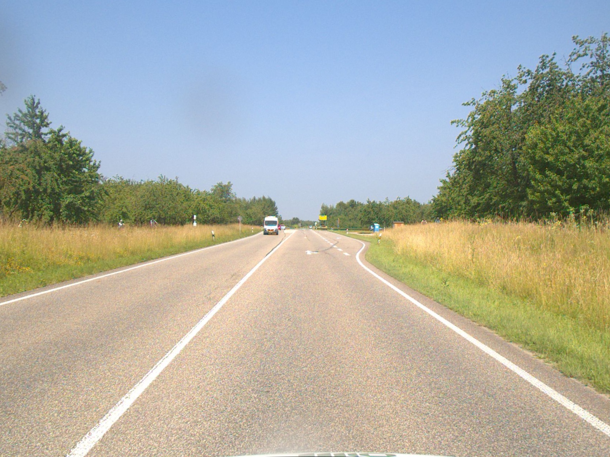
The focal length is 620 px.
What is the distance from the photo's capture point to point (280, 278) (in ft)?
57.4

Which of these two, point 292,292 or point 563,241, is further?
point 563,241

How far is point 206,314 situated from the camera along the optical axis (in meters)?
10.5

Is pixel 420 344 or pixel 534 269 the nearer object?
pixel 420 344

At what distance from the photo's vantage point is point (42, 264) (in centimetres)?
1997

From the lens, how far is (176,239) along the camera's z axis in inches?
1622

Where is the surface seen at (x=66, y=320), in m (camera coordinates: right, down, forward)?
(-3.75, 1.37, 9.75)

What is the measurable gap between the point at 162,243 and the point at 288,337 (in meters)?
29.4

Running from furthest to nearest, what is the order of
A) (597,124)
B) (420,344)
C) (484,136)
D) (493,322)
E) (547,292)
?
(484,136) > (597,124) > (547,292) > (493,322) > (420,344)

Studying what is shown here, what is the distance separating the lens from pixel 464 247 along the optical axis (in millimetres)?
22961

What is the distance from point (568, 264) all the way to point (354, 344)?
8.37 meters

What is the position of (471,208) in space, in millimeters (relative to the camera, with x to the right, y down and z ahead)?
(16158, -1898, 59617)

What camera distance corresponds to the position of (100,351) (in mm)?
7407

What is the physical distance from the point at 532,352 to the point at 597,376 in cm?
139

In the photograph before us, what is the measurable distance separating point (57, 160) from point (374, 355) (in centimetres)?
3979

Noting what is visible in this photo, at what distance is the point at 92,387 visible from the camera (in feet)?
19.3

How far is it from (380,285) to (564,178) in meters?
19.2

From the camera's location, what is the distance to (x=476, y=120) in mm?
43036

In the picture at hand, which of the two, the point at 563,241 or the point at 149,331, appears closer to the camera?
the point at 149,331

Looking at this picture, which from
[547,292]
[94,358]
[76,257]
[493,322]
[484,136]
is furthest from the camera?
[484,136]

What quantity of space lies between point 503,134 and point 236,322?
42213 mm

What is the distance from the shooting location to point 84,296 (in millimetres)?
12940

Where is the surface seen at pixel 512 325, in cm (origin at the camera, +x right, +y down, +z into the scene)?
(307, 137, 907)
